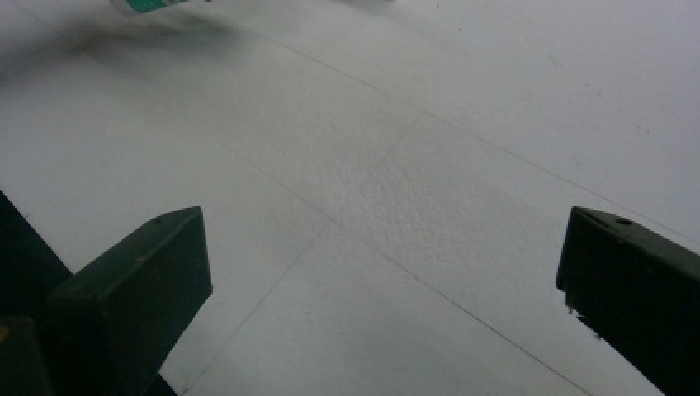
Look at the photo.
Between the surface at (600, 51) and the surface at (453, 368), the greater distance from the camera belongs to the surface at (600, 51).
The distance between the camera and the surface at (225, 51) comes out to 273 mm.
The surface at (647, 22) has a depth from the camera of 244 mm.
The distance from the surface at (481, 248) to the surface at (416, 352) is 60 mm.
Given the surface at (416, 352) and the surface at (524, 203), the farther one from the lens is the surface at (524, 203).
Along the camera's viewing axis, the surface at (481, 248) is 179 mm out.
